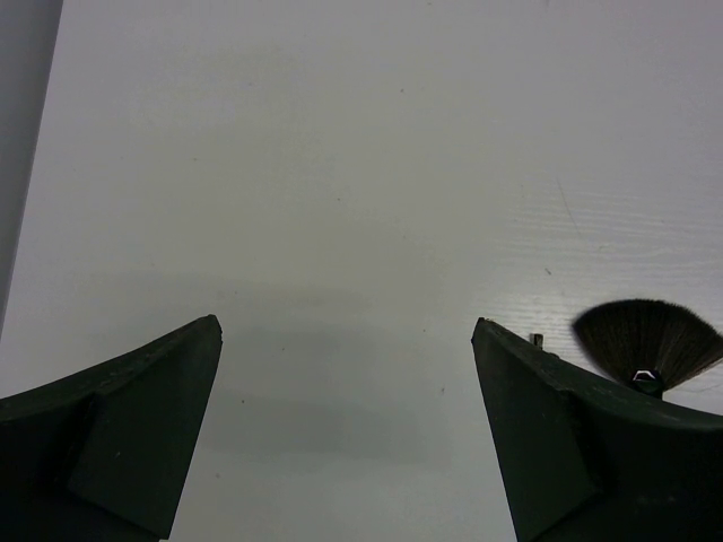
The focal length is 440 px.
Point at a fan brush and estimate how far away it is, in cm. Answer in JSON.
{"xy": [651, 344], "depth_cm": 24.1}
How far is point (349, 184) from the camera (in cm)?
28.5
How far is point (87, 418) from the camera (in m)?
0.08
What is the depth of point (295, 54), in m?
0.30
